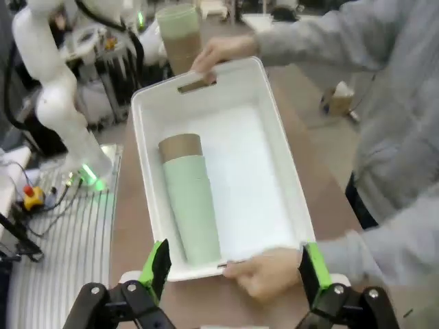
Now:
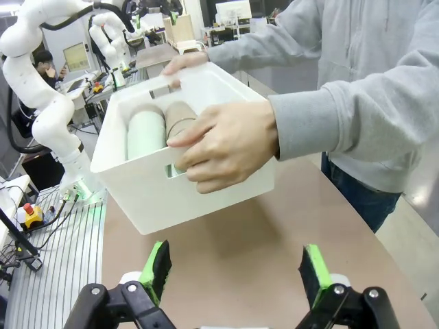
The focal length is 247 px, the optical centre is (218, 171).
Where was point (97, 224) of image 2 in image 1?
[102, 214]
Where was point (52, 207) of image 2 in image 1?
[54, 188]
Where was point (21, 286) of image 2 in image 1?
[22, 279]
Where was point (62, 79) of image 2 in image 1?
[71, 29]
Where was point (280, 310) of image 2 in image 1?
out of view
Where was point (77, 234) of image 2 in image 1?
[81, 222]
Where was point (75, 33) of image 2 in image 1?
out of view
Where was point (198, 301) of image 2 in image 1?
out of view
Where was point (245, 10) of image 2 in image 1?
out of view
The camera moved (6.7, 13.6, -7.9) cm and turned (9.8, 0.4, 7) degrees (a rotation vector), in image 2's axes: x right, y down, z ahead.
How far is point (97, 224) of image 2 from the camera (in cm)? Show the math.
In image 1: (102, 214)
Lens distortion: too large to triangulate
Depth by eye ≈ 81.2 cm
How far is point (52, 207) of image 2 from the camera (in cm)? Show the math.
In image 1: (54, 188)
Lens distortion: too large to triangulate
Depth by eye ≈ 89.8 cm
